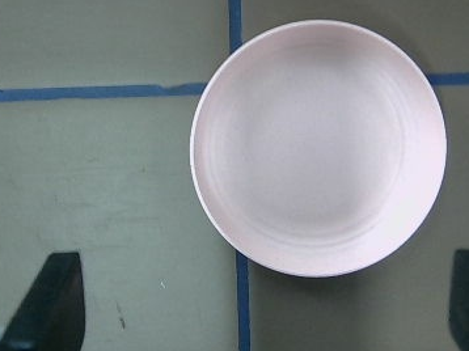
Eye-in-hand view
How far is the fingertip position from the bowl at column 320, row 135?
=> 13.4 inches
